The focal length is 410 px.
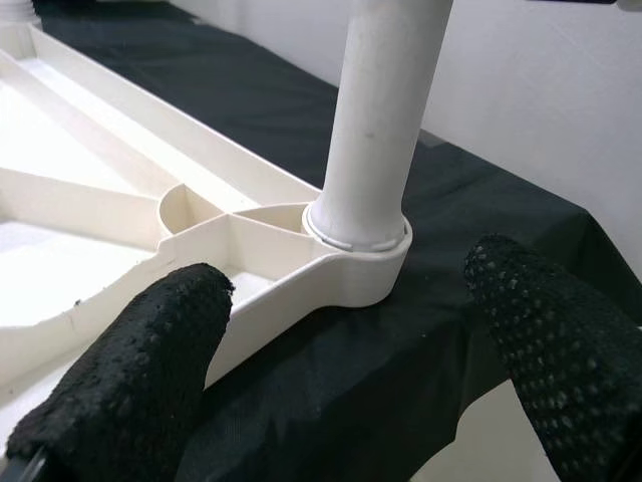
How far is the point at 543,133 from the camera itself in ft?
1.437

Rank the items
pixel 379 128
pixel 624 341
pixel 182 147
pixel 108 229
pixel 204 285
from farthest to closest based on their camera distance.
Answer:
pixel 182 147
pixel 108 229
pixel 379 128
pixel 204 285
pixel 624 341

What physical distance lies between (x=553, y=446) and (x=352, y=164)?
0.156m

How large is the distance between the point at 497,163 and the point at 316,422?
1.306 ft

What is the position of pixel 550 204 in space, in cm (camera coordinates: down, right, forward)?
(-3.6, 22.5, 40.4)

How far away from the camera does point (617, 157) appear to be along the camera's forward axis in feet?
1.273

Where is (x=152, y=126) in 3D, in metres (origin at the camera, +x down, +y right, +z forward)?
(-0.106, -0.157, 0.377)

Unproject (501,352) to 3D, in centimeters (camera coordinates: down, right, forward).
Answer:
(2.4, 3.8, 8.6)

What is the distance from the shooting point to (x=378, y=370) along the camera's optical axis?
21.8cm

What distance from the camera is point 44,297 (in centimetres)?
22.3

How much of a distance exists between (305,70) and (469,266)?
0.662 metres

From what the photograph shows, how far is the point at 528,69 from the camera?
1.417ft

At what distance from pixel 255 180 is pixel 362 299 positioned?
4.93 inches

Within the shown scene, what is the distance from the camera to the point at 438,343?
24.0cm

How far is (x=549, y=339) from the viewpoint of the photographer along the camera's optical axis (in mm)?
70

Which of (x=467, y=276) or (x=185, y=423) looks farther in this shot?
(x=467, y=276)

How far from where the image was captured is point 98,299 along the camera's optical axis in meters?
0.192

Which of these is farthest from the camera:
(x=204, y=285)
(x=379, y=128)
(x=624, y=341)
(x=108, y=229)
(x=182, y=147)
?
(x=182, y=147)

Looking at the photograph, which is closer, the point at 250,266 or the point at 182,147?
the point at 250,266

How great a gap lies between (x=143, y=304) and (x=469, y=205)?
0.348 meters

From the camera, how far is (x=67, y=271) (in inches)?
9.45

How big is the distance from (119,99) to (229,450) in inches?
14.26

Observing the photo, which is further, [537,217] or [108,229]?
[537,217]
